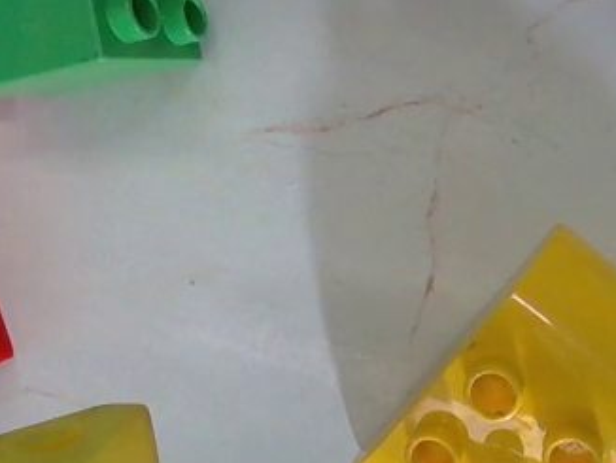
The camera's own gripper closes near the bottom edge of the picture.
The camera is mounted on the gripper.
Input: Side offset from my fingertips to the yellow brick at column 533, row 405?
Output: Just about 22 millimeters right.
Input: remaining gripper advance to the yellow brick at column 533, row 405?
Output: It's 21 millimeters.
